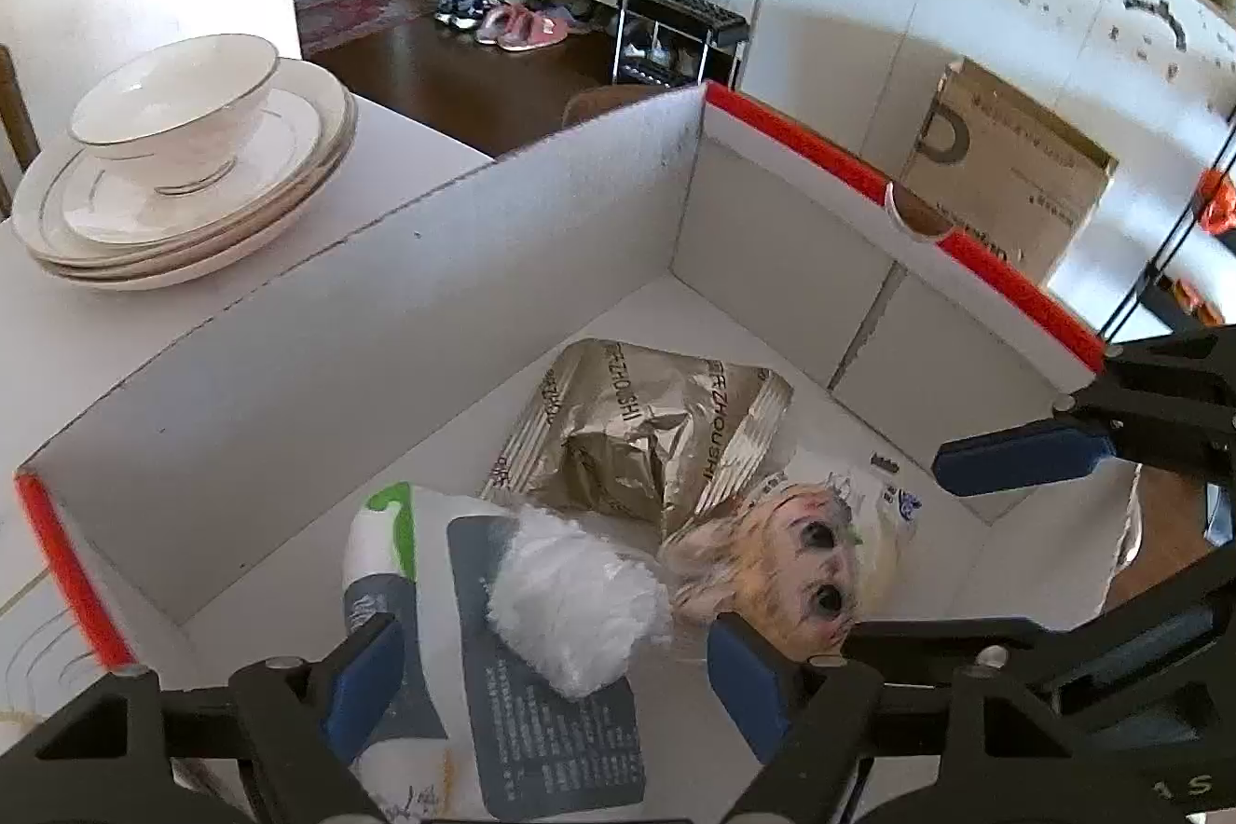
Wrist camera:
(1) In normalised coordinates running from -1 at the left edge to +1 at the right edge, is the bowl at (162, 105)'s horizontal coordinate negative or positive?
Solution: negative
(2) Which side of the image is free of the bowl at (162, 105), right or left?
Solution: right
